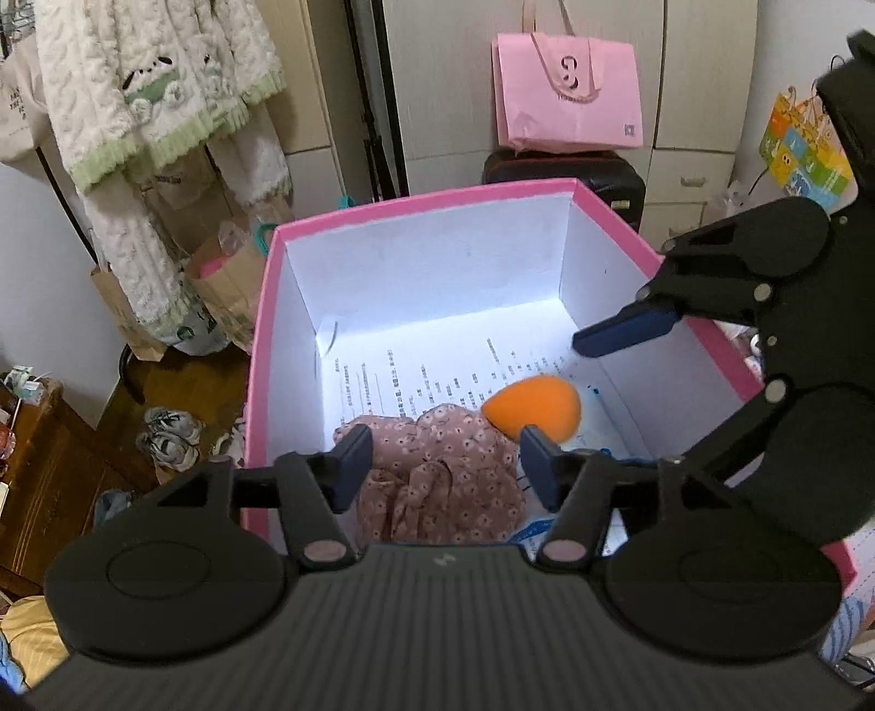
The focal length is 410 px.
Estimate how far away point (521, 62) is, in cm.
69.3
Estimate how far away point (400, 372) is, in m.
0.287
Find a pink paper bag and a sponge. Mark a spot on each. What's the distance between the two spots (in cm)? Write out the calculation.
Pink paper bag: pixel (566, 94), depth ≈ 71.6 cm
Sponge: pixel (545, 401), depth ≈ 20.7 cm
Offset in the image plane ≈ 58.0 cm
Depth offset = 71.6 - 20.7 = 50.9 cm
Distance = √(offset in the image plane² + depth offset²) = √(58.0² + 50.9²) = 77.2 cm
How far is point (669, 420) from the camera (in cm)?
20.3
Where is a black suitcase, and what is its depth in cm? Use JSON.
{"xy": [602, 171], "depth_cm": 78.1}
